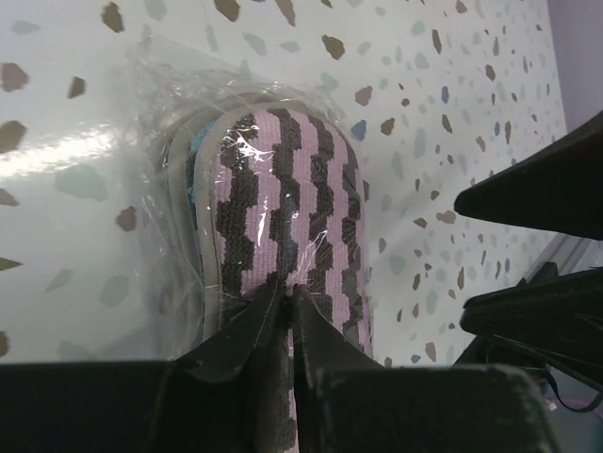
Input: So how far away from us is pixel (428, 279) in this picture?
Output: The camera is separated from pixel (428, 279) by 30.2 centimeters.
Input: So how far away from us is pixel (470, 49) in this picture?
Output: The camera is separated from pixel (470, 49) by 35.2 centimeters.
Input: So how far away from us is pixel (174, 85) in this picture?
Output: The camera is separated from pixel (174, 85) by 17.5 centimeters.
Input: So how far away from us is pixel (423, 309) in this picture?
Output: The camera is separated from pixel (423, 309) by 29.8 centimeters.
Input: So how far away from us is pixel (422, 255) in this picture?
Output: The camera is separated from pixel (422, 255) by 29.8 centimeters.
